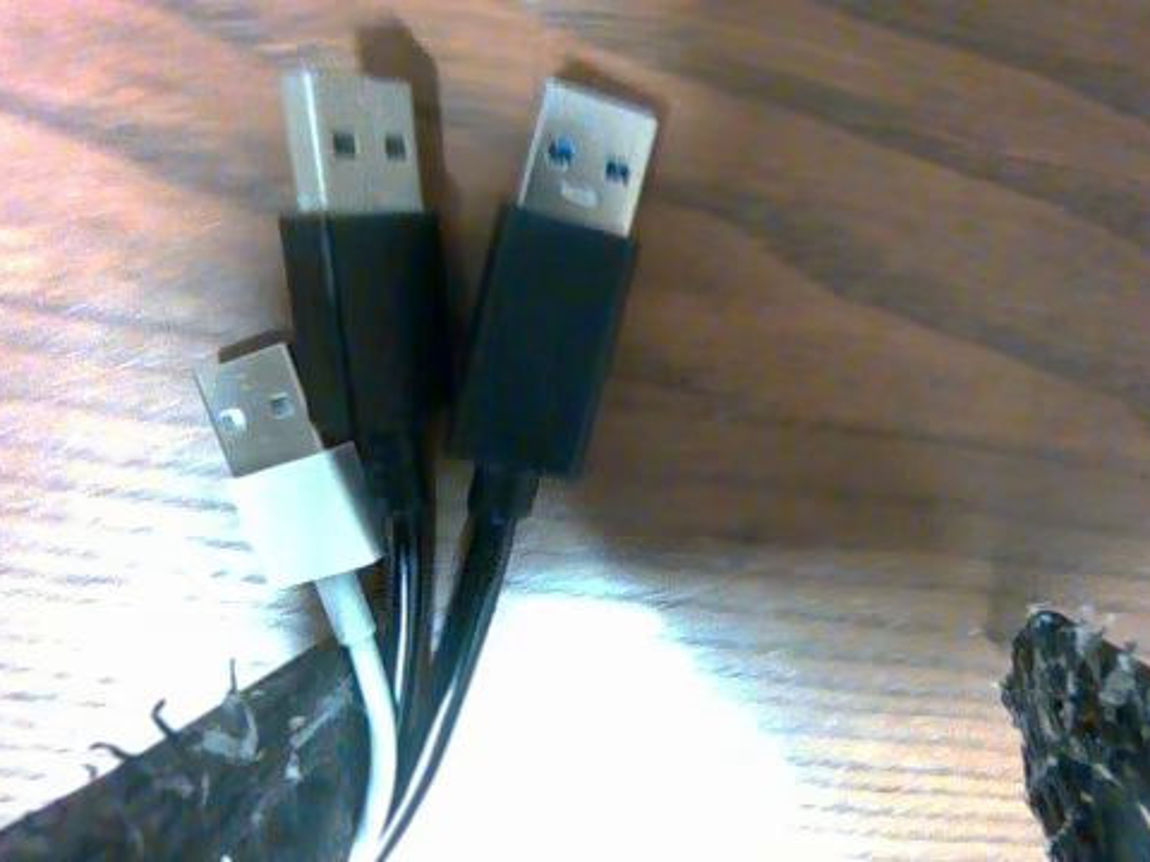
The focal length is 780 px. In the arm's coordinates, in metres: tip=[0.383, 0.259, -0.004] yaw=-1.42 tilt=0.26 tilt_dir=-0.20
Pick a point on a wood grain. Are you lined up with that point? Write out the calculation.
Wood grain: at (1029, 357)
Spot straight below the gripper: (667, 683)
Gap right in the image ≈ 0.044 m
Gap up in the image ≈ 0.043 m
Image right, in the arm's axes = (cos(yaw), sin(yaw)) = (cos(-1.42), sin(-1.42)) = (0.150, -0.989)
Image up, in the arm's axes = (-sin(yaw), cos(yaw)) = (0.989, 0.150)
Move = gap right × image right + gap up × image up = 0.044 × (0.150, -0.989) + 0.043 × (0.989, 0.150) = (0.049, -0.037) m
New position = tip + move = (0.383, 0.259) + (0.049, -0.037) = (0.432, 0.222) m
Length of the move = √(0.049² + (-0.037)²) = 0.061 m
Lined up (within 0.02 m)? 0.061 ≥ 0.02, so no
